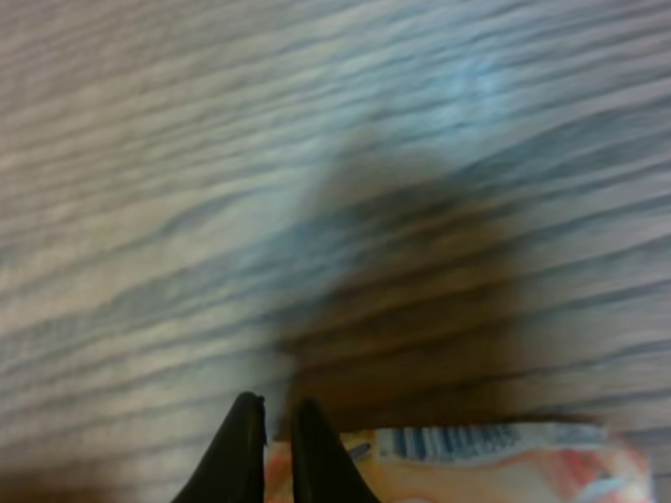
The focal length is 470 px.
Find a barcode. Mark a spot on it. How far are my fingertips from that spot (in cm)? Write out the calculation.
Where the fingertips would meet: at (288, 419), depth ≈ 9.5 cm
Barcode: at (426, 444), depth ≈ 10.6 cm
Ahead = object depth - fingertip depth = 10.6 - 9.5 = 1.1 cm
Right of the fingertips ≈ 3.1 cm
Down from the fingertips ≈ 1.0 cm
Distance = √(ahead² + right² + down²) = √(1.1² + 3.1² + 1.0²) = 3.4 cm
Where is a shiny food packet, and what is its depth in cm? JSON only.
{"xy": [528, 465], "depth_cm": 10.0}
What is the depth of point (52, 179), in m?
0.13
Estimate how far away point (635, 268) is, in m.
0.10
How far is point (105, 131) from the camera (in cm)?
12.2
